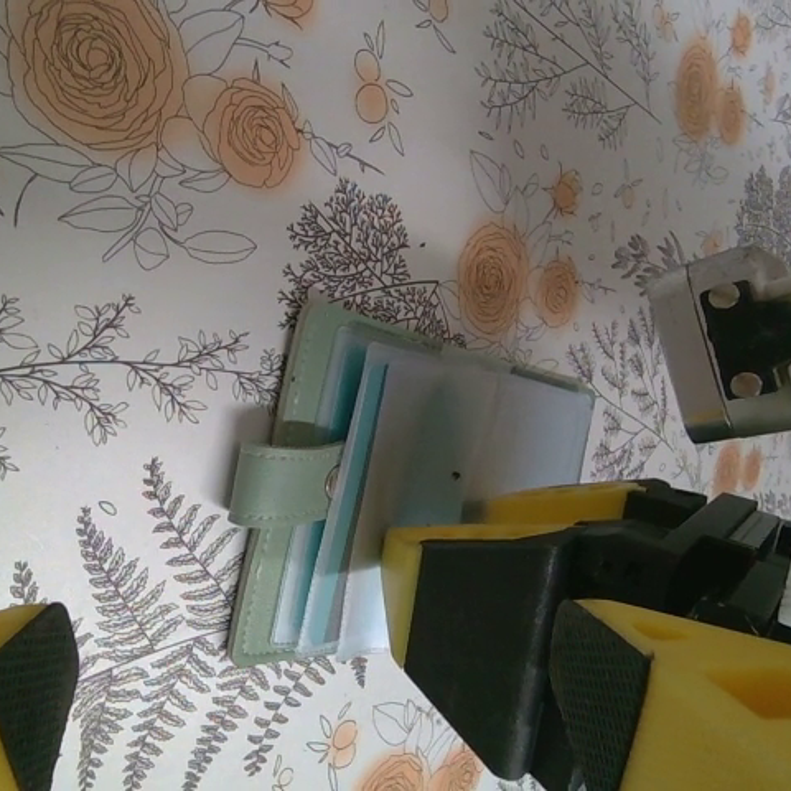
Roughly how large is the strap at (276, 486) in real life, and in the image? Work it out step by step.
True span ~ 2.8 cm
Edges: (234, 486), (332, 486)
Apparent span = 332 - 234 = 98 px
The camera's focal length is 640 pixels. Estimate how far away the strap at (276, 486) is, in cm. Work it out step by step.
Depth = focal length * true span / apparent span = 640 * 2.8 / 98 = 18.3 cm
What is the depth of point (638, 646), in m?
0.074
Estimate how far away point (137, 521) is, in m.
0.159
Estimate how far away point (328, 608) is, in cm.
19.2
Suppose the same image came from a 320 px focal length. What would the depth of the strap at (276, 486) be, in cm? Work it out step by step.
Depth = focal length * true span / apparent span = 320 * 2.8 / 98 = 9.1 cm
